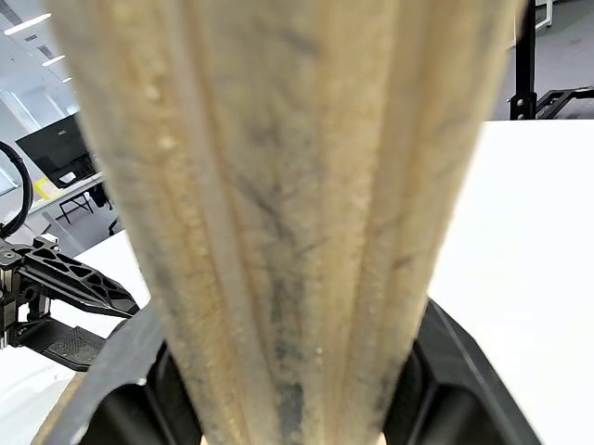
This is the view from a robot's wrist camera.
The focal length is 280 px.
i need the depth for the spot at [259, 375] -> 0.059 metres.
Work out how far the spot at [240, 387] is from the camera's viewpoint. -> 0.061 metres.
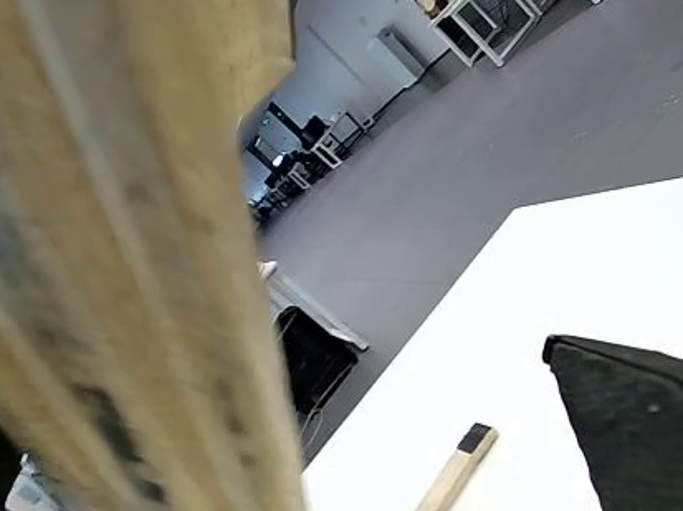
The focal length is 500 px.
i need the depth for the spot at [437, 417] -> 0.535 metres.
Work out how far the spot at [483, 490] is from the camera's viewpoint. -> 0.409 metres.
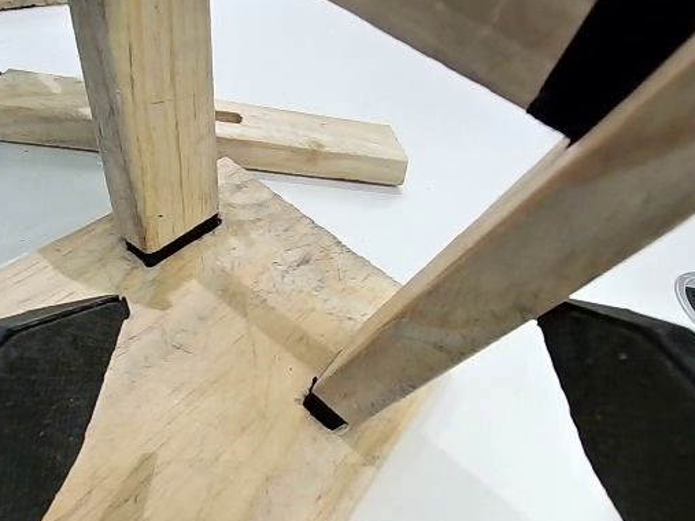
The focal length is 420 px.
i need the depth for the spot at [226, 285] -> 0.180 metres.
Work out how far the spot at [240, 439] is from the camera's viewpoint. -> 0.138 metres.
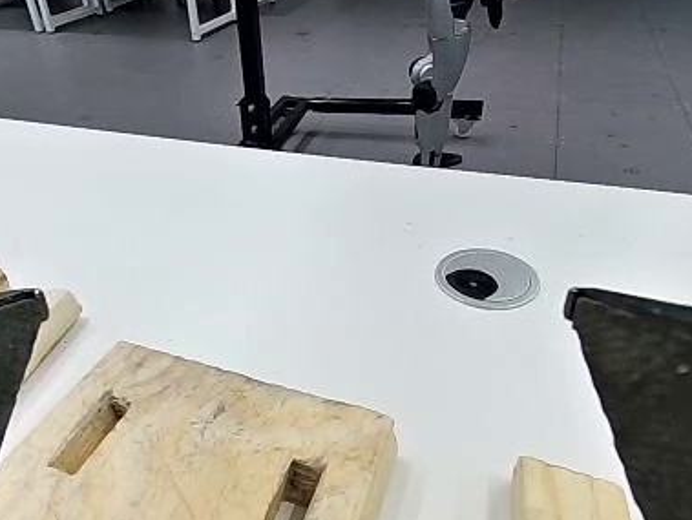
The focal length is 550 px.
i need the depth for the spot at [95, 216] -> 0.404 metres.
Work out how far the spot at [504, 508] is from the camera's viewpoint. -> 0.220 metres.
